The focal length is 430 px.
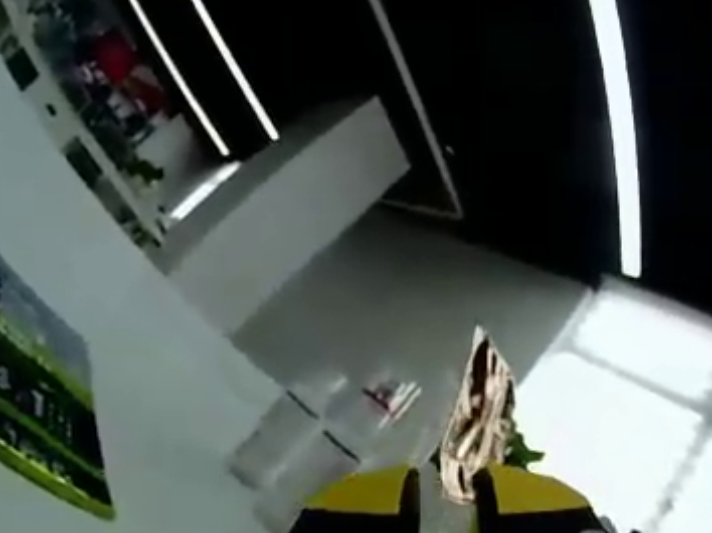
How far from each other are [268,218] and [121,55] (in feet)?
9.188

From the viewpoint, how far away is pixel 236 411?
50.8 cm

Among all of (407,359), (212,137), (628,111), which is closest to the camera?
(628,111)

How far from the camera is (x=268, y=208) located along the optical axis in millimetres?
2754

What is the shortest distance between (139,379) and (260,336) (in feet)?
11.195

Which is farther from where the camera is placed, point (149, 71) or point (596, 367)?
point (149, 71)

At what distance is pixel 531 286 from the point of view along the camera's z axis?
9.301 ft

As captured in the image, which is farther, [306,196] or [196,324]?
[306,196]

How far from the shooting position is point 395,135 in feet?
10.331

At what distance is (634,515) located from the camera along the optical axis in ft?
5.165

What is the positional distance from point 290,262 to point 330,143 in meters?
0.859

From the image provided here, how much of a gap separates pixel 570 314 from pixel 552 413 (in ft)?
2.317

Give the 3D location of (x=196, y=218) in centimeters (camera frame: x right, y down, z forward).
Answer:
(-111.5, -32.7, 279.5)

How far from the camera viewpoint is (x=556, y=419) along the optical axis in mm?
2144

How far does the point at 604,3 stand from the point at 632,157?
31.17 inches

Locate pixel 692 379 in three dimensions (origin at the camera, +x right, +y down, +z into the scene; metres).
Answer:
(1.961, 0.685, 1.883)

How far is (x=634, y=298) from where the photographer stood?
242.6 centimetres

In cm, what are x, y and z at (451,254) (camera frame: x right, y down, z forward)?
(77.0, -9.8, 339.2)

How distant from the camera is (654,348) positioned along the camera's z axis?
2.131 metres

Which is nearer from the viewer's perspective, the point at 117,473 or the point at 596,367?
the point at 117,473

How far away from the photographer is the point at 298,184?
2.830m

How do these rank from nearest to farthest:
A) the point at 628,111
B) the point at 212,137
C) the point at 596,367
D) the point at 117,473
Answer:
the point at 117,473 < the point at 628,111 < the point at 596,367 < the point at 212,137

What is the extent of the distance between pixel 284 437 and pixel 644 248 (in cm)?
254.0
